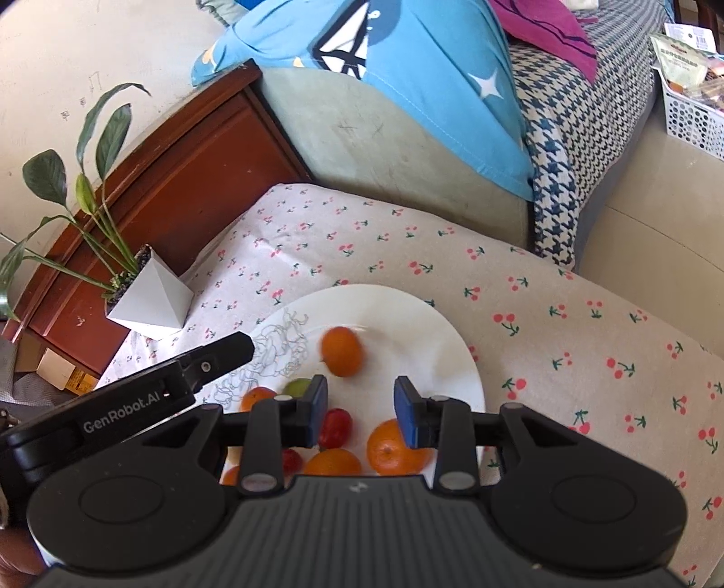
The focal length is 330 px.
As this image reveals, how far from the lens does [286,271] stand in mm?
323

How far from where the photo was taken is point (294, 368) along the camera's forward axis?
0.242 metres

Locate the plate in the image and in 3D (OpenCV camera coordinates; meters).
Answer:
(407, 308), at (0.033, 0.003, 0.218)

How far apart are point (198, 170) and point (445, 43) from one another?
1.099ft

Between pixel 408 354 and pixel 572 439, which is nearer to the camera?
pixel 572 439

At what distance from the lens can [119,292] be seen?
30.6 centimetres

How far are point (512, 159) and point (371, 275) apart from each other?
0.147 metres

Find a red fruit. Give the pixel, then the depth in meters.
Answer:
(335, 428), 0.186 meters

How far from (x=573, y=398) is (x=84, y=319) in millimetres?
532

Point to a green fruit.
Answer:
[299, 387]

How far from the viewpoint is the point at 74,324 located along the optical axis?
343 mm

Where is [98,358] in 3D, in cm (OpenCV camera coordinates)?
(-37.9, 7.9, 38.4)

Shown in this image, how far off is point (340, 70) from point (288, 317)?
0.709 feet

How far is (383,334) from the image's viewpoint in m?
0.222

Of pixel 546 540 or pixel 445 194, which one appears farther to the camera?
pixel 445 194

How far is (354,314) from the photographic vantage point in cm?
23.8

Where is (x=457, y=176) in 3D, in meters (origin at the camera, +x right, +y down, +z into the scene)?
(0.084, -0.107, 0.260)

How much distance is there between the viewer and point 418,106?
21.9 cm

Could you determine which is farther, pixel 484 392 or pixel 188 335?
pixel 188 335

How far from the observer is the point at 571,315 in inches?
6.96
